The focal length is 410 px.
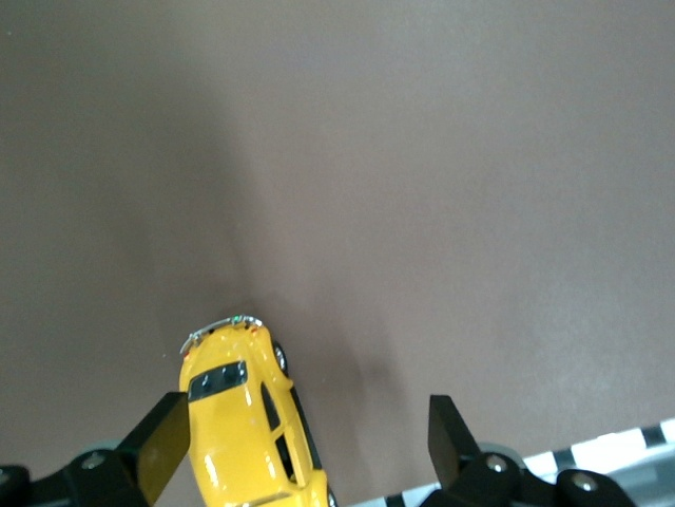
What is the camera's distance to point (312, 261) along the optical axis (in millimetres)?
197

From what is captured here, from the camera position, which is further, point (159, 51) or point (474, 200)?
point (159, 51)

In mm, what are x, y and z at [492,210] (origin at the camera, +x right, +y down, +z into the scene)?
(71, -21, 190)

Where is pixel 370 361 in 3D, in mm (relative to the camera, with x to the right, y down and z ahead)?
(14, 50, 191)

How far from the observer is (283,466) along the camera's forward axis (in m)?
0.162

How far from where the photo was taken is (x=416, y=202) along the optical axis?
0.194 m

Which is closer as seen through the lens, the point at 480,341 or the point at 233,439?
the point at 233,439

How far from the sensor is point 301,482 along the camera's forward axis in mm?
166

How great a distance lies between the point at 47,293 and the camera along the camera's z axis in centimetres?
20.8

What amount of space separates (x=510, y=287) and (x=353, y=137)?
10.2 centimetres

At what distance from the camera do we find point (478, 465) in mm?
105

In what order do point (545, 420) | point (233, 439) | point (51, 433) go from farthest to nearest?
point (51, 433)
point (545, 420)
point (233, 439)

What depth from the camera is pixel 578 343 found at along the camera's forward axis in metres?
0.183

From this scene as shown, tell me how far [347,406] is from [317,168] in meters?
0.114

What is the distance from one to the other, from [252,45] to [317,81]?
0.130 feet

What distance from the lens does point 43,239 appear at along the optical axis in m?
0.211

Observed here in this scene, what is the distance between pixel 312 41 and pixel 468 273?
0.138 metres

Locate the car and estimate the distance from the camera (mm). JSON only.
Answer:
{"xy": [248, 424], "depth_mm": 158}

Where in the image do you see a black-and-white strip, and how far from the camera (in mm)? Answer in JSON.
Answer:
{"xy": [591, 455], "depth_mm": 179}
